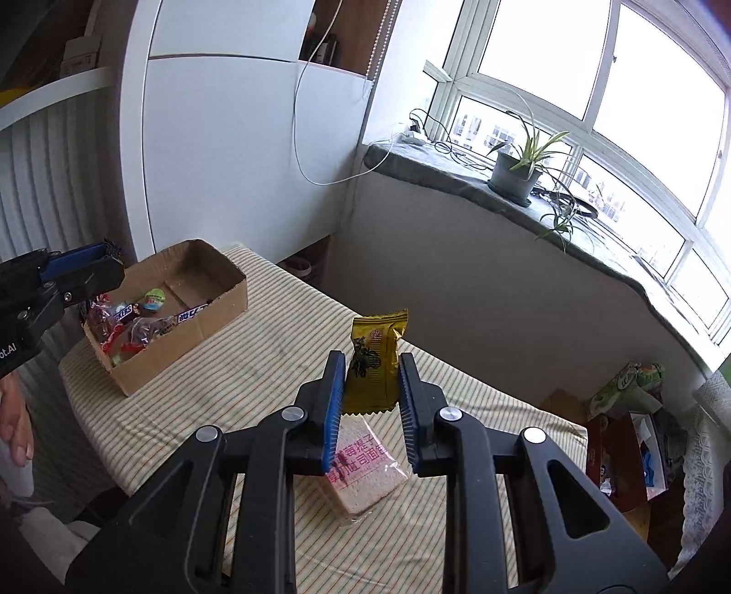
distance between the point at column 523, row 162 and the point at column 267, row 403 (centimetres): 77.0
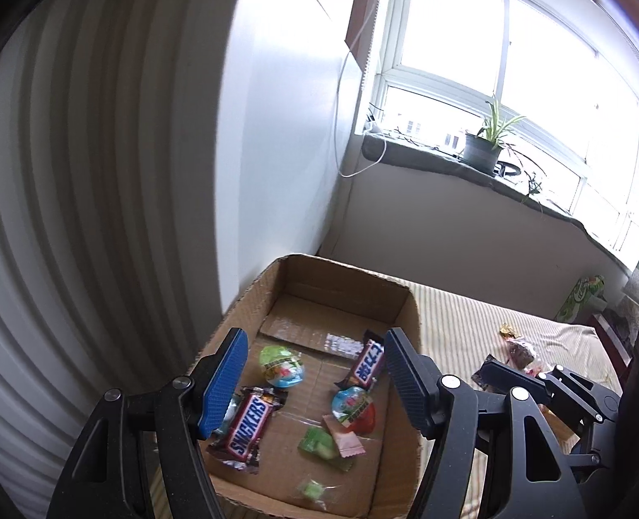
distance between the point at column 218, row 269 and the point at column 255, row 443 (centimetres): 13.7
